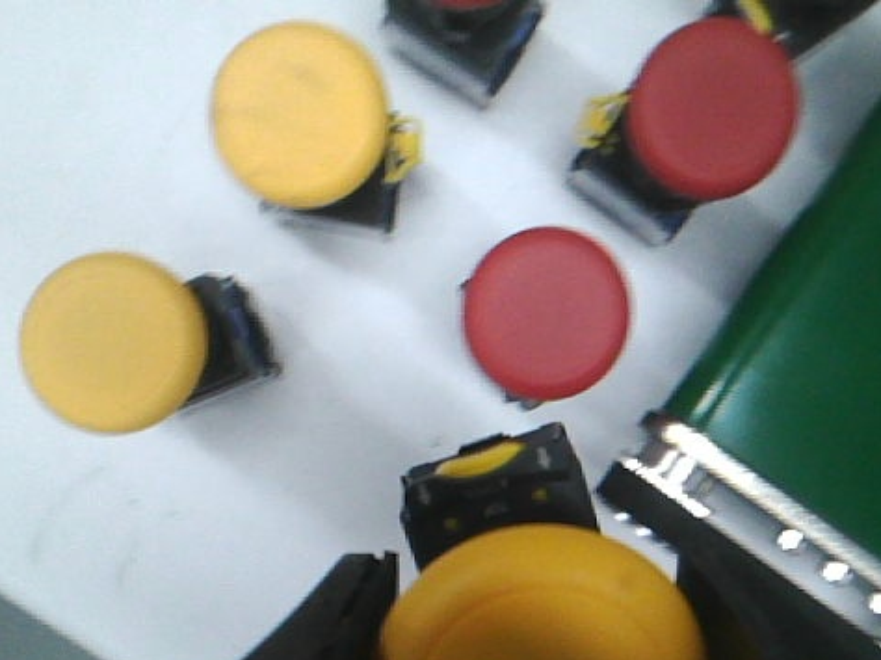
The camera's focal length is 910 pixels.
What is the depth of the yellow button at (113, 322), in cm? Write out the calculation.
Physical size ≈ 3.8 cm
Edges: (113, 253), (113, 432)
Size in pixels = 432 - 253 = 179 px
Distance from the camera = focal length × physical size / size in pixels = 910 × 3.8 / 179 = 19.3 cm
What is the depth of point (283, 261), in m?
0.267
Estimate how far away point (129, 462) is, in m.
0.267
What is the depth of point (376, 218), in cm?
24.5
